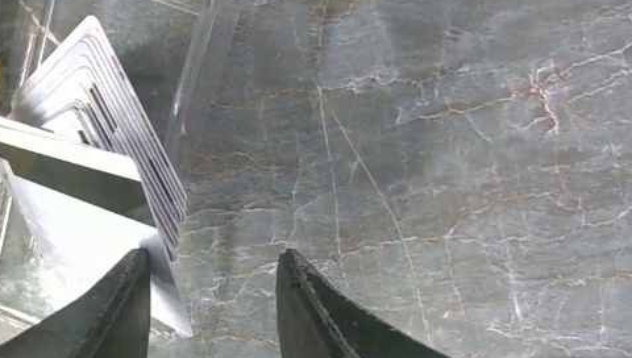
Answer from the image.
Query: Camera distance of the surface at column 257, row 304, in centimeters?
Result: 21.9 centimeters
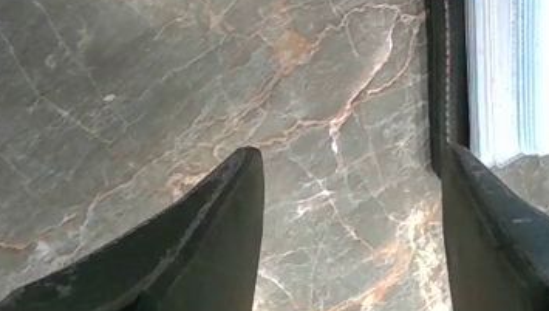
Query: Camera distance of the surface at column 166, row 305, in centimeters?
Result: 7.9 centimeters
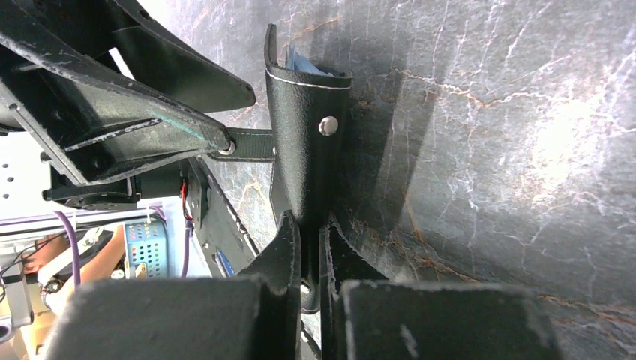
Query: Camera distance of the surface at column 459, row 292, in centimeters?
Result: 3.3 centimeters
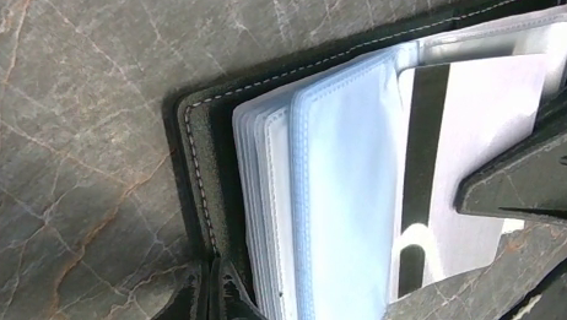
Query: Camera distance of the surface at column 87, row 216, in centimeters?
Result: 12.2 centimeters
